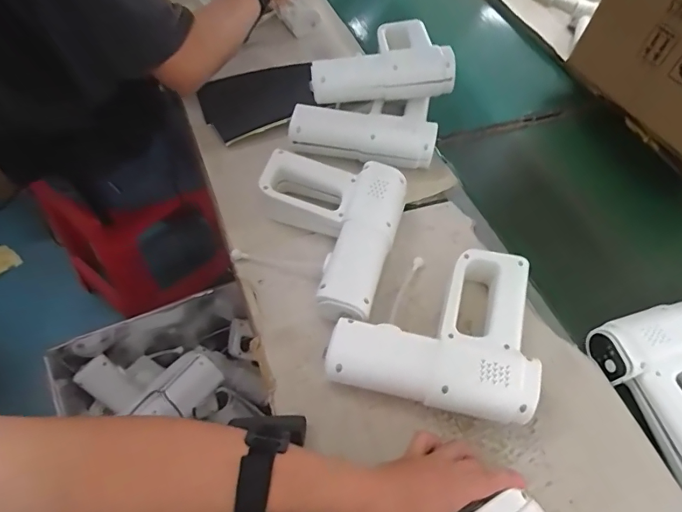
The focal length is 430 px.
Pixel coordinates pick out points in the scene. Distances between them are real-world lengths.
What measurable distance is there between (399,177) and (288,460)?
35.9cm

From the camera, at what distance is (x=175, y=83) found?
65.2 cm

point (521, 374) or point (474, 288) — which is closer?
point (521, 374)

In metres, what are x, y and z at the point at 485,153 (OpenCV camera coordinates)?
(0.257, -0.181, 0.746)

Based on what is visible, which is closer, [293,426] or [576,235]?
[293,426]

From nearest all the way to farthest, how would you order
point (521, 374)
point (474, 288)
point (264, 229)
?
point (521, 374)
point (474, 288)
point (264, 229)

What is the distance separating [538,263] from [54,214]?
1.084 metres

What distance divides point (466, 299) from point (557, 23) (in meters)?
0.888

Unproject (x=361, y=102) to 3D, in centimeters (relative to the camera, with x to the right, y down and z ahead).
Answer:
(3.3, -23.8, 66.7)

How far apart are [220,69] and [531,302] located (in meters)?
0.574

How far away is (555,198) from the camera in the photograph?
2.494 feet

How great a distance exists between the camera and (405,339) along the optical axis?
1.436ft

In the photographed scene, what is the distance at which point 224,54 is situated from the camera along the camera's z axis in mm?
677

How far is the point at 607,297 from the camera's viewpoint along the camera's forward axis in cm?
76.3

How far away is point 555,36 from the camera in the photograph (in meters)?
1.012

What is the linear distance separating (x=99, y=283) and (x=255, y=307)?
34.57 inches

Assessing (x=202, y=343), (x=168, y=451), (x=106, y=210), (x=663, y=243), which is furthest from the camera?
(x=202, y=343)

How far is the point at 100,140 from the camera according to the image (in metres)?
0.730

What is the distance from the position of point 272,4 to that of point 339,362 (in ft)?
2.330

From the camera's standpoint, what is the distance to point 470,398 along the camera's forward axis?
0.406 m

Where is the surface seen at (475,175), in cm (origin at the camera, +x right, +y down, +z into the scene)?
(24.1, -14.3, 75.6)

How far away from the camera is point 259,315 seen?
0.511 m

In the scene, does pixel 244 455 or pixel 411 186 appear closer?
pixel 244 455
